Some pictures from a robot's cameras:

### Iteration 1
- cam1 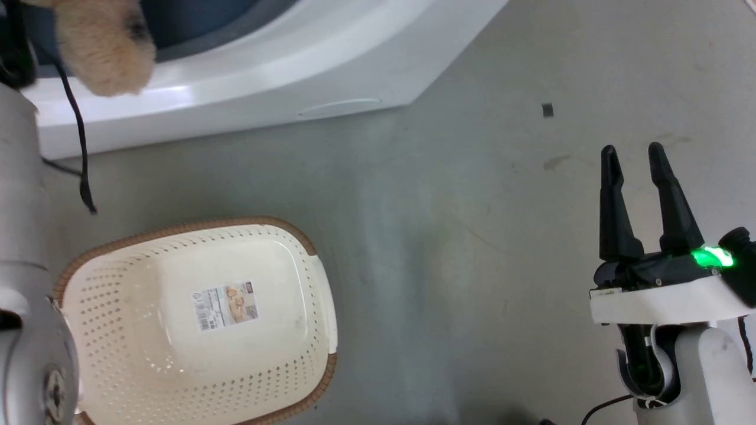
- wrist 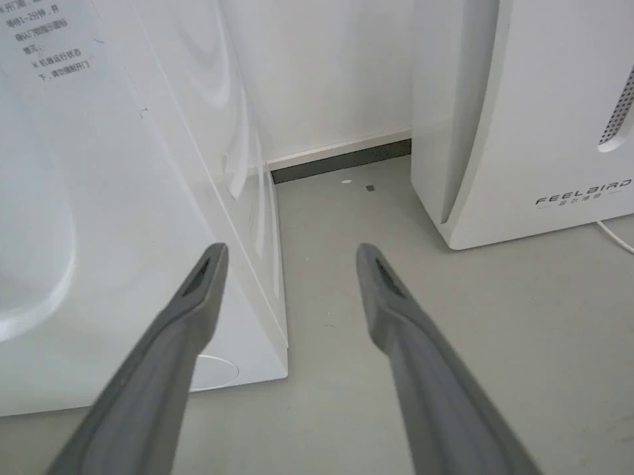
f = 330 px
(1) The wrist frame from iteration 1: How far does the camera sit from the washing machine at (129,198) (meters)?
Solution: 0.219 m or so.
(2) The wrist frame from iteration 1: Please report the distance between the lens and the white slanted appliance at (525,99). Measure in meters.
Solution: That's 0.389 m.

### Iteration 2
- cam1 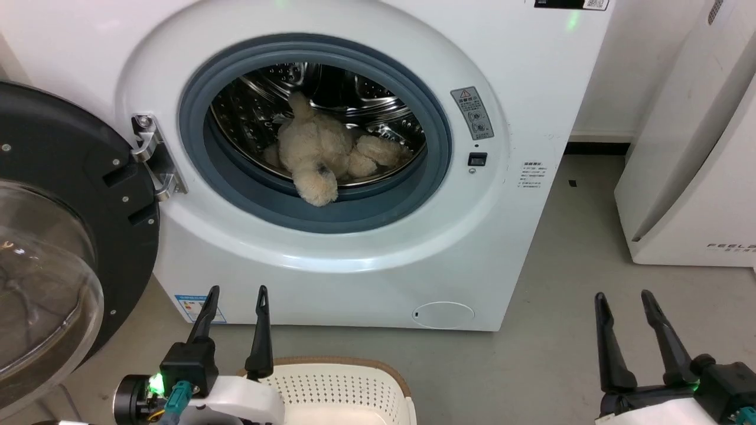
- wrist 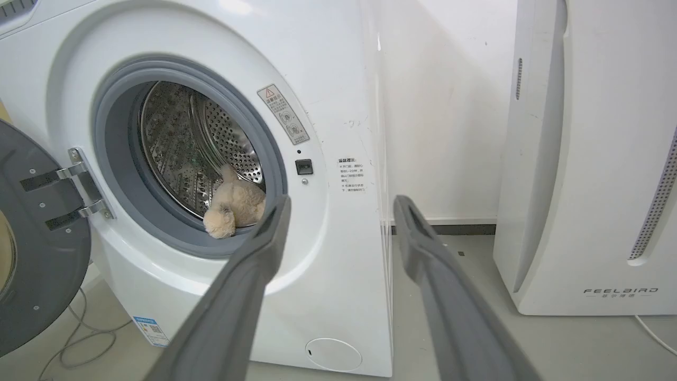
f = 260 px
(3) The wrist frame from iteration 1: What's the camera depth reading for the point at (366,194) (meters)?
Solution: It's 0.764 m away.
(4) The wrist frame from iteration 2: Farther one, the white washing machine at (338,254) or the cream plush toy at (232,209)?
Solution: The cream plush toy is the more distant one.
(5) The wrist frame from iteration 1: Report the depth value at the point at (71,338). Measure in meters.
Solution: The camera is 0.327 m from the point at (71,338).
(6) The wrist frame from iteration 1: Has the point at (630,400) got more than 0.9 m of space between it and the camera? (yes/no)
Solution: no
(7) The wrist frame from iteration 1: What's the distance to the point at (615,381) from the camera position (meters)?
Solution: Roughly 0.425 m.
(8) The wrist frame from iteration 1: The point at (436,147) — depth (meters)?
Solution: It's roughly 0.534 m from the lens.
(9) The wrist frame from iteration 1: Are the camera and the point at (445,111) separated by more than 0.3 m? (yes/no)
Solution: yes
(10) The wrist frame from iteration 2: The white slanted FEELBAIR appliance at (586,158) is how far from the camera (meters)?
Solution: Somewhere near 0.417 m.
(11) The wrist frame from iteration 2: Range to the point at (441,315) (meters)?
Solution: It's about 0.069 m away.
